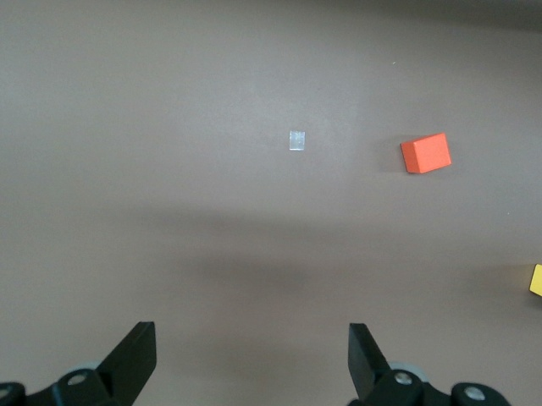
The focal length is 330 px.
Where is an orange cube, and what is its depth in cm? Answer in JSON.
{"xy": [426, 154], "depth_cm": 48.5}
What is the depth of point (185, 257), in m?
0.548
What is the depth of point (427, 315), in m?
0.573
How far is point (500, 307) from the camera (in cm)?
57.5
